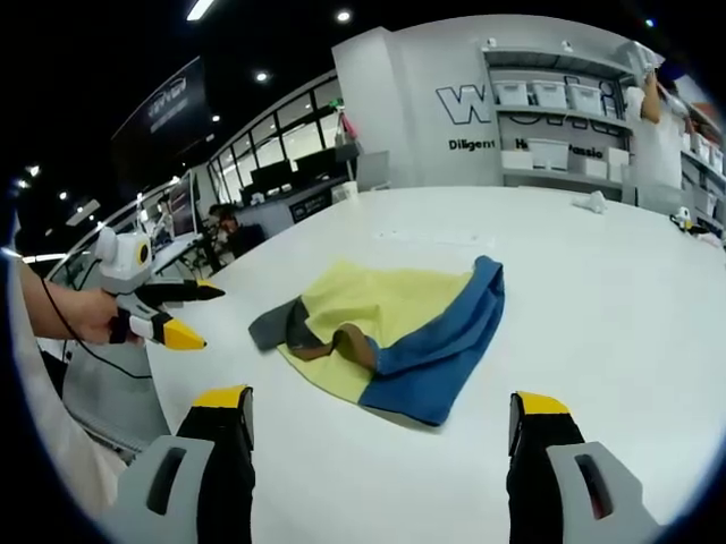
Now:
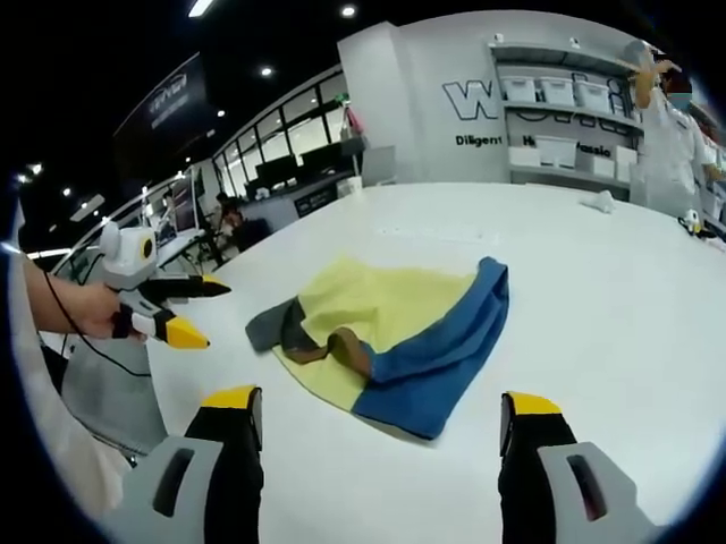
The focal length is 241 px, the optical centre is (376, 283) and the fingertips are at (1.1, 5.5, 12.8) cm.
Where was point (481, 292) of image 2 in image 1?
[478, 289]
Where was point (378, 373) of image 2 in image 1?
[383, 366]
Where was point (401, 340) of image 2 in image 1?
[403, 335]
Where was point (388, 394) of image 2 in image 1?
[393, 385]
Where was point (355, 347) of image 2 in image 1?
[360, 342]
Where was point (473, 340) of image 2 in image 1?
[472, 333]
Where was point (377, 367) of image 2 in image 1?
[382, 361]
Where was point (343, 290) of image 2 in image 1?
[344, 290]
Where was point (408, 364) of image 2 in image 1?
[411, 356]
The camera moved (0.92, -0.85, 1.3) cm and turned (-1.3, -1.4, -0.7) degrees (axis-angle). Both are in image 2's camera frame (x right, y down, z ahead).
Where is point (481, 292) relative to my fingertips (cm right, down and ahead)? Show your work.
Match in image 1: (478, 289)
Lens distortion: small
Corrected for the turn = (478, 289) rotated by (1.3, 1.4, 0.7) degrees = (485, 285)
Disparity in y = 285 - 292 = -7 px, too small to triangulate
Depth by eye ~ 25.2 cm
Right of the camera ~ 11.7 cm
Down from the camera ~ 1.1 cm
Offset = (right, down, depth) - fingertips = (11.7, 1.1, 25.2) - (1.1, 5.5, 12.8) = (10.6, -4.4, 12.4) cm
Is that point where the fingertips would close? no
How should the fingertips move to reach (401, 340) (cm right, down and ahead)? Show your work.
Match in image 1: (403, 335)
Lens distortion: small
Corrected for the turn = (403, 335) rotated by (1.3, 1.4, 0.7) degrees = (408, 330)
Disparity in y = 330 - 340 = -10 px
Pixels from centre = 330 - 283 = 47 px
Depth = (focal length * move down - pixels from centre * move ahead) / disparity = (241 * (-0.85) - 47 * 1.3) / (-10) = (-204.85 - 61.1) / (-10) = -265.95 / (-10) = 26.6 cm
Right of the camera ~ 2.8 cm
Down from the camera ~ 6.5 cm
Offset = (right, down, depth) - fingertips = (2.8, 6.5, 26.6) - (1.1, 5.5, 12.8) = (1.7, 1.0, 13.8) cm
Is that point where the fingertips would close? no
